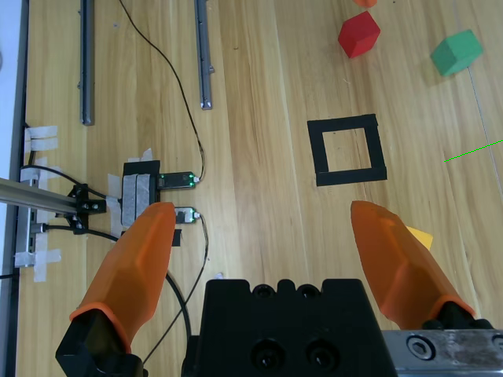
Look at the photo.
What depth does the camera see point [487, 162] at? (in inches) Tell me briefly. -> Close to 17.3 inches.
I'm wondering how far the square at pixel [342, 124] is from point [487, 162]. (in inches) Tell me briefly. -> Estimated: 8.4 inches.
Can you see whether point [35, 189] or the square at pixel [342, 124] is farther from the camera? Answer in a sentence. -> It would be the square at pixel [342, 124].
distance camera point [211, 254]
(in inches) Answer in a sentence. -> That's 17.2 inches.
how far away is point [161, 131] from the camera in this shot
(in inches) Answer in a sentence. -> That's 18.7 inches.
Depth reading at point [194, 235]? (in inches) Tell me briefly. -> About 17.4 inches.
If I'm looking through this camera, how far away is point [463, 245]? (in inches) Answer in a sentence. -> It's about 16.6 inches away.
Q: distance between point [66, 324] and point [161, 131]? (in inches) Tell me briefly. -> Around 12.2 inches, point to point.
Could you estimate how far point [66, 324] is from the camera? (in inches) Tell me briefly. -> Roughly 16.9 inches from the viewpoint.
